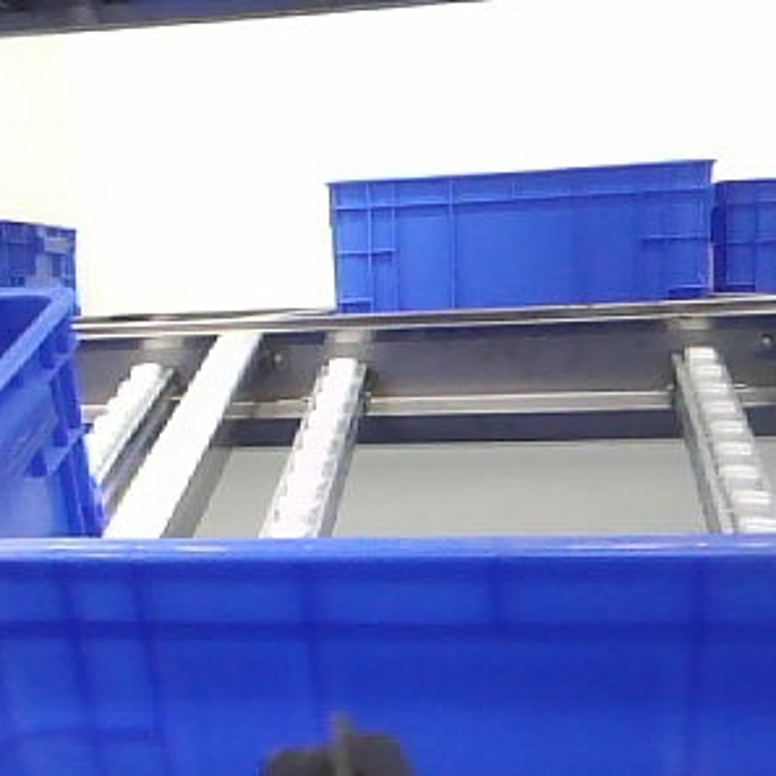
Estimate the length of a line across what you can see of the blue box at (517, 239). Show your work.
True size: about 42.0 cm
Opposite edges: (336, 251), (709, 228)
Size in pixels = sqrt((709 - 336)^2 + (251 - 228)^2) = 374 px
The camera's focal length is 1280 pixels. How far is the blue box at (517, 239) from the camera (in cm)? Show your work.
Distance = focal length * true size / size in pixels = 1280 * 42.0 / 374 = 143.7 cm
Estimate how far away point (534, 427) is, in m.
1.113
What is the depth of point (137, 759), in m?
0.519
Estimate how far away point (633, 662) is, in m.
0.467
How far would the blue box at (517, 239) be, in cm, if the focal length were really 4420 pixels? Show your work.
Distance = focal length * true size / size in pixels = 4420 * 42.0 / 374 = 496.4 cm
